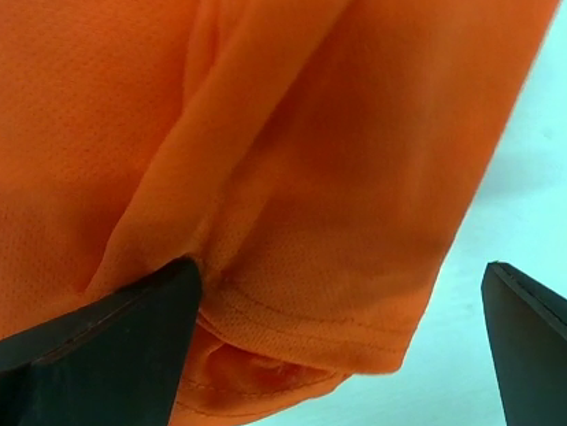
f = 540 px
Operator: How far away from the viewer does the orange cloth at (255,76) sit? Roughly is fine.
Robot: 126 mm
Operator: Is the orange cloth at (255,76) rightward of where the gripper currently is? Return a boolean.
Robot: false
